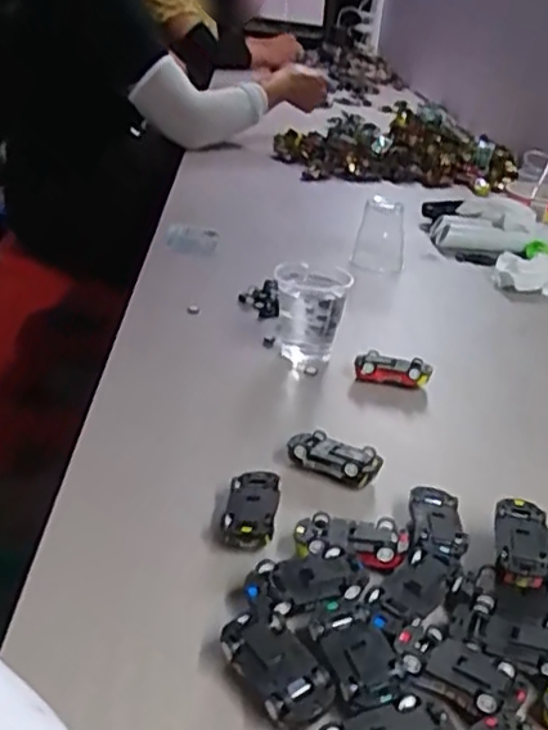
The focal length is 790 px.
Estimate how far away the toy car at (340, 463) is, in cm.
53.1
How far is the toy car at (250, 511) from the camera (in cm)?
47.2
